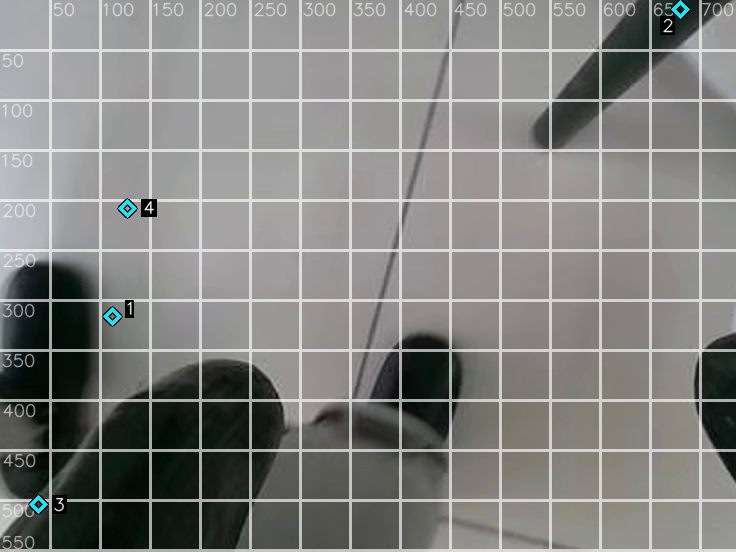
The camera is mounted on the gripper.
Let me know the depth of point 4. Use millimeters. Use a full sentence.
By my estimate, point 4 is 605 millimeters from the camera.
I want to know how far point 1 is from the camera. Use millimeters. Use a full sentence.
The distance between the lens and point 1 is 607 millimeters.
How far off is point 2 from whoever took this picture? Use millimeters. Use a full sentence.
Point 2 sits 252 millimeters from the camera.
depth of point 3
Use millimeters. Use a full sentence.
The camera is separated from point 3 by 66 millimeters.
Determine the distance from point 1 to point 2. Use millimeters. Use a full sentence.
Measured point to point, point 1 and point 2 are 492 millimeters apart.
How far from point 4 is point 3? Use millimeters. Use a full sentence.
Point 4 lies at a distance from point 3 of about 568 millimeters.
